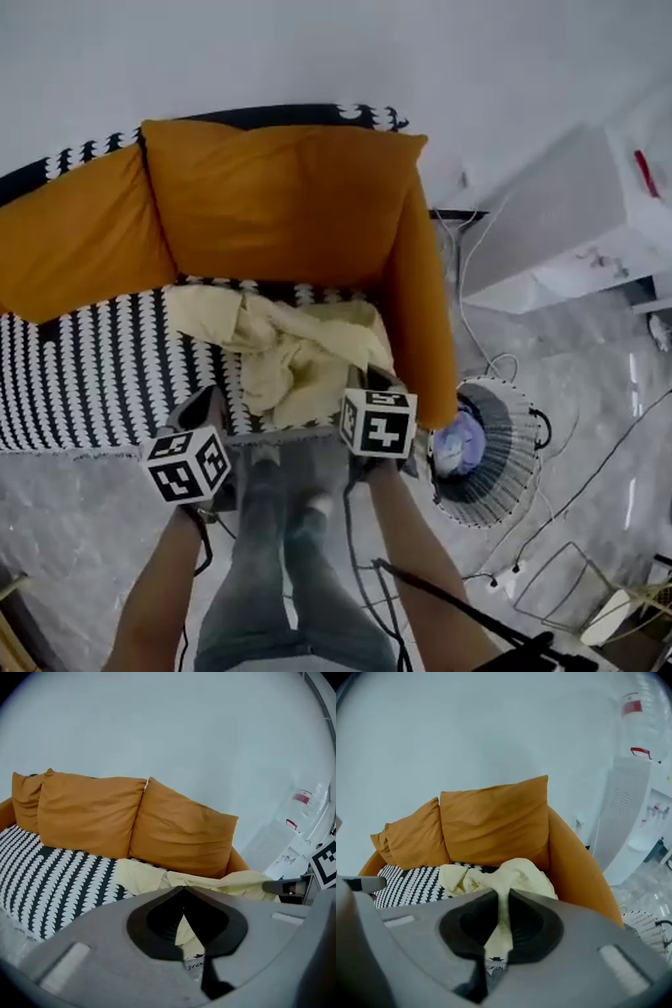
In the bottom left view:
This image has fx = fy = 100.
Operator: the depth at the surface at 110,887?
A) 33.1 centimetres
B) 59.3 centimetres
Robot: A
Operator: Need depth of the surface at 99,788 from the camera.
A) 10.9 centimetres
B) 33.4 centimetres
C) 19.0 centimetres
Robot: B
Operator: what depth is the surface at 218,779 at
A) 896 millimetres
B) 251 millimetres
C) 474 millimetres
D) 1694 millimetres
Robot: C
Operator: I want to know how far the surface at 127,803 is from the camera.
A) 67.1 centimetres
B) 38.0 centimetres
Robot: B
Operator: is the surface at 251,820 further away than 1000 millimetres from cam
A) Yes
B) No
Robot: B
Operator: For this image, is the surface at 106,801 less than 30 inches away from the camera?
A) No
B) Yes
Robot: B
